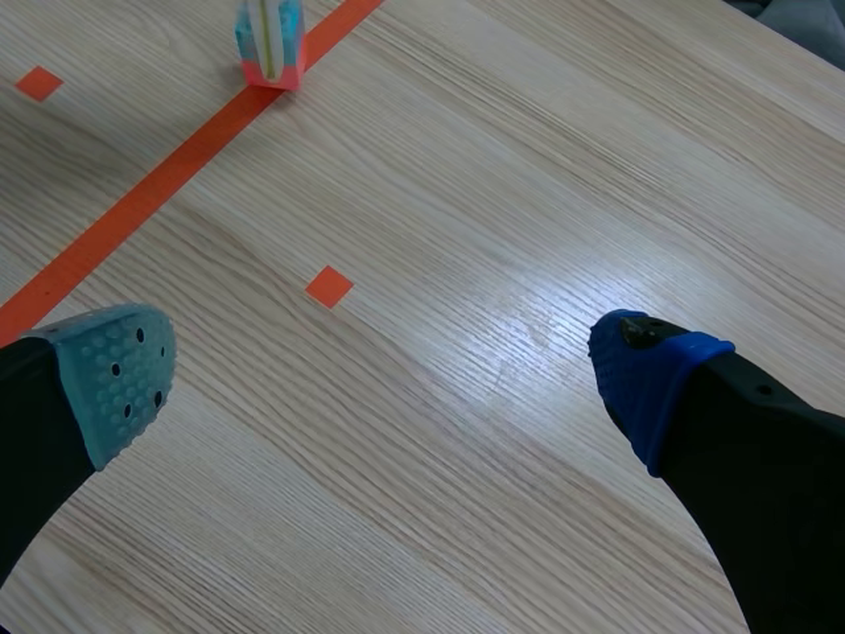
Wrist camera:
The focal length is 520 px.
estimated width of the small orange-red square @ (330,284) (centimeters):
1.9
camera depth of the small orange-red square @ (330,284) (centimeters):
29.8
